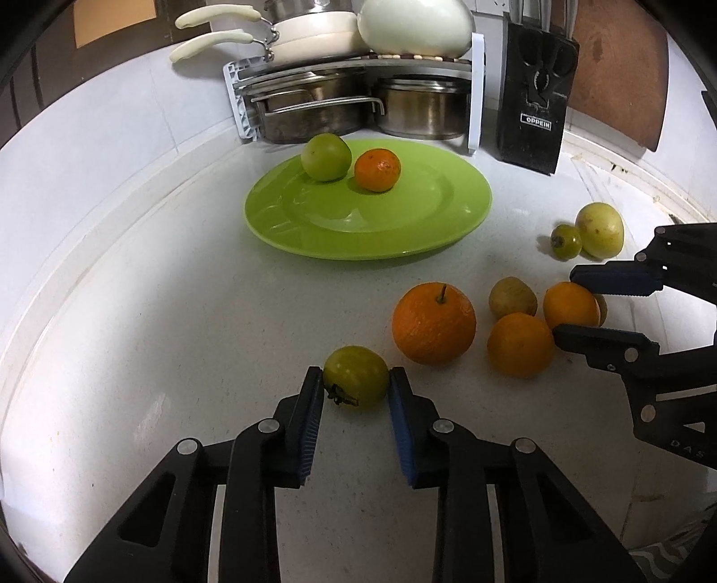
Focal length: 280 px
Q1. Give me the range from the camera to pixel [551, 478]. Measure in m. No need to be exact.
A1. 0.05 m.

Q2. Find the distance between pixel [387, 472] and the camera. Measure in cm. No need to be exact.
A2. 11 cm.

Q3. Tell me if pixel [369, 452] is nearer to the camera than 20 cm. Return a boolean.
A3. True

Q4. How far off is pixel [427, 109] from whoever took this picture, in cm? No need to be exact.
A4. 31 cm.

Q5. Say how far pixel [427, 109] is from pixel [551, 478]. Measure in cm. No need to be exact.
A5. 42 cm.

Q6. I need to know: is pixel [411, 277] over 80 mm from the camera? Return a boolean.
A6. True

